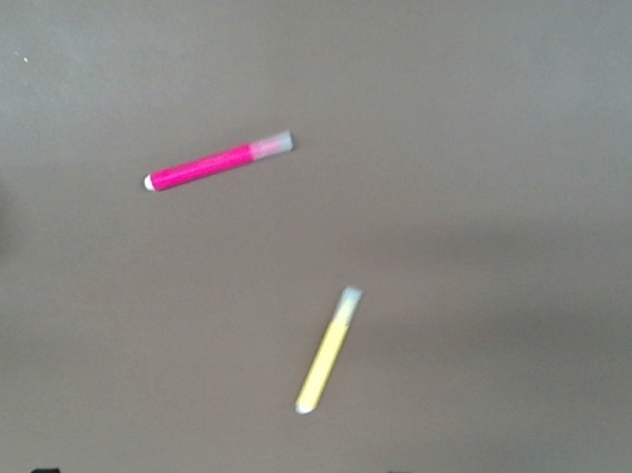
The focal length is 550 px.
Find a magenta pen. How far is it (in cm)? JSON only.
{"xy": [220, 164], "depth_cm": 48.4}
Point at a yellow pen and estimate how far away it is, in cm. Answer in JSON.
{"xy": [325, 351], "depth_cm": 52.7}
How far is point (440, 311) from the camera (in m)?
0.520
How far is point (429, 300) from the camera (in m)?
0.517
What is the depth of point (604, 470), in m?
0.561
